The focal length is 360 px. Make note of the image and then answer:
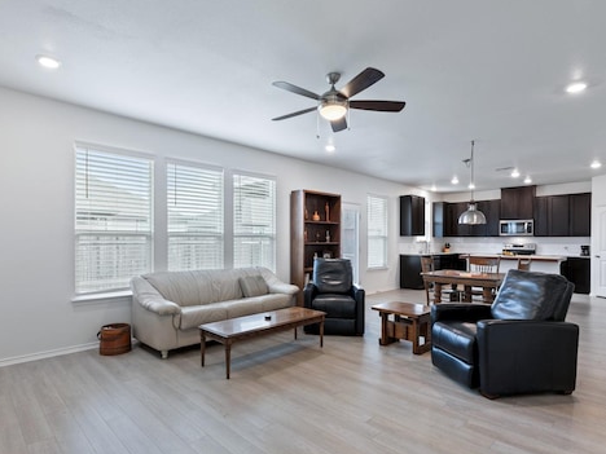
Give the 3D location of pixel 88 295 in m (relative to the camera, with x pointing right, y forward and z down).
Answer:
(-2.51, 4.00, 0.81)

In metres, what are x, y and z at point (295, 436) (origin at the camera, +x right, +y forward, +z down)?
(-0.05, 2.27, 1.37)

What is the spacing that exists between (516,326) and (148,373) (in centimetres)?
326

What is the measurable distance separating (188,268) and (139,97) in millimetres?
2294

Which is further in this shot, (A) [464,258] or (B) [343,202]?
(A) [464,258]

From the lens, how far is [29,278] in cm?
358

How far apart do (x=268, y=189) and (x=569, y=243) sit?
304 inches

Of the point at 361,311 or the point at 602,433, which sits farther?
the point at 361,311

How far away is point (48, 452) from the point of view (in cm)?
202

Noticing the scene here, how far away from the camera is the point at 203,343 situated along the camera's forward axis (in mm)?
3485

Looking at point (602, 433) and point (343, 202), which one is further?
point (343, 202)

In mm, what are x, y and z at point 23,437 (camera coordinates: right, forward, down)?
(-1823, 2162, 1379)

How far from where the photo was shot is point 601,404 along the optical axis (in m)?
2.83

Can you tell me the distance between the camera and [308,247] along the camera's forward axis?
6.70 meters

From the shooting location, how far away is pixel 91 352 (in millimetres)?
3838

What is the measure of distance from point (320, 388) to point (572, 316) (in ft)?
17.7

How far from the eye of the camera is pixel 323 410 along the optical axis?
2.63m

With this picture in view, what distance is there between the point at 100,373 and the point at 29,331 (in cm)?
101

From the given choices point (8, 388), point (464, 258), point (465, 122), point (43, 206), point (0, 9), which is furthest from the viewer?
point (464, 258)

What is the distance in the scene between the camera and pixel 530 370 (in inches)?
115

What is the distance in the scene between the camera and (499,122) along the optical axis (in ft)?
15.5

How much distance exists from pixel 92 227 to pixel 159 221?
0.80 metres

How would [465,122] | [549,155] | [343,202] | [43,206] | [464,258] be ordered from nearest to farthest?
[43,206]
[465,122]
[549,155]
[343,202]
[464,258]
